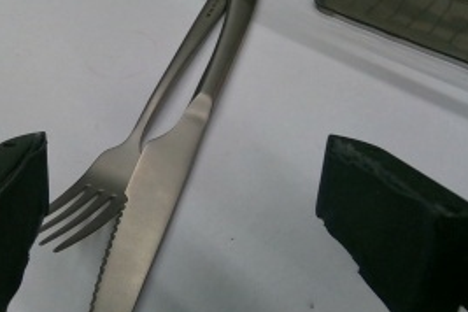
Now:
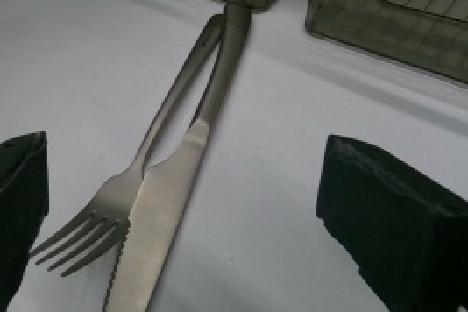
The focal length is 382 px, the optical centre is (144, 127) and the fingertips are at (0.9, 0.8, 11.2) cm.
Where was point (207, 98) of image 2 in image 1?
[210, 71]
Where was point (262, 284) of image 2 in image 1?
[262, 266]
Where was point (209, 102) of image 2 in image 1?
[212, 76]
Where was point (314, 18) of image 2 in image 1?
out of view
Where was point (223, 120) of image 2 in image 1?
[226, 94]
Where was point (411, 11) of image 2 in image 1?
out of view
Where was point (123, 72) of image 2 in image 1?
[122, 41]
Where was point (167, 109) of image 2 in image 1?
[168, 81]
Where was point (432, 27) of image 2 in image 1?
[448, 6]
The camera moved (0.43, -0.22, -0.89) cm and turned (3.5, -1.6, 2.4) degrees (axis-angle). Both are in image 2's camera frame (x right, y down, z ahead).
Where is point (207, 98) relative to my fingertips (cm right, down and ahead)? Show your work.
Same point in image 1: (210, 71)
Lens distortion: small
With the camera's turn undone = (210, 71) rotated by (-3.5, 1.6, -2.4) degrees = (219, 92)
Disparity in x = 219 - 207 = 12 px
Pixels from centre = 219 - 144 = 75 px
Depth = (focal length × move right - pixels from centre × move ahead) / disparity = (382 × 0.43 - 75 × (-0.89)) / 12 = (164.26 - (-66.75)) / 12 = 231.01 / 12 = 19.3 cm
Right of the camera = (x - centre x) × depth / focal length = (207 - 144) × 19.3 / 382 = 3.2 cm
Down from the camera = (y - centre y) × depth / focal length = (98 - 127) × 19.3 / 382 = -1.5 cm
From the fingertips = (right, down, depth) - fingertips = (3.2, -1.5, 19.3) - (0.9, 0.8, 11.2) = (2.3, -2.3, 8.1) cm
Would closing now pinch that exact spot? no
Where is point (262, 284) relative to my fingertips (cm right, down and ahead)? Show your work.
Same point in image 1: (262, 266)
Lens distortion: small
With the camera's turn undone = (262, 266) rotated by (-3.5, 1.6, -2.4) degrees = (283, 289)
Disparity in x = 283 - 262 = 21 px
Pixels from centre = 283 - 144 = 139 px
Depth = (focal length × move right - pixels from centre × move ahead) / disparity = (382 × 0.43 - 139 × (-0.89)) / 21 = (164.26 - (-123.71)) / 21 = 287.97 / 21 = 13.7 cm
Right of the camera = (x - centre x) × depth / focal length = (262 - 144) × 13.7 / 382 = 4.2 cm
Down from the camera = (y - centre y) × depth / focal length = (284 - 127) × 13.7 / 382 = 5.6 cm
From the fingertips = (right, down, depth) - fingertips = (4.2, 5.6, 13.7) - (0.9, 0.8, 11.2) = (3.3, 4.8, 2.5) cm
Would closing now pinch that exact spot? no
